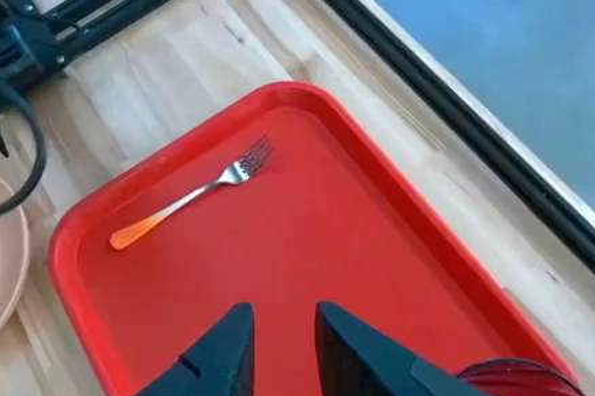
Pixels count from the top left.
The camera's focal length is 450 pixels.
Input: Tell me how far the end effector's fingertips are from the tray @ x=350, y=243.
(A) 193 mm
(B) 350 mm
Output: B
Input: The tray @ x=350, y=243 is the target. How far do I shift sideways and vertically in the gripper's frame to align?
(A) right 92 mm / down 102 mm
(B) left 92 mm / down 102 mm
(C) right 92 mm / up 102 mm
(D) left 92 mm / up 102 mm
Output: A
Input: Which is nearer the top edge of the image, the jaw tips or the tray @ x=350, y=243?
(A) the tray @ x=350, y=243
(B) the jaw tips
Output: A
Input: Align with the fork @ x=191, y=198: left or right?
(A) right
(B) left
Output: B
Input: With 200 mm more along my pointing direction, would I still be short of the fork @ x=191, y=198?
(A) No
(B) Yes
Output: B
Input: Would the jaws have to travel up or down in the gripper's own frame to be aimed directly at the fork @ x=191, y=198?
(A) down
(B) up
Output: A
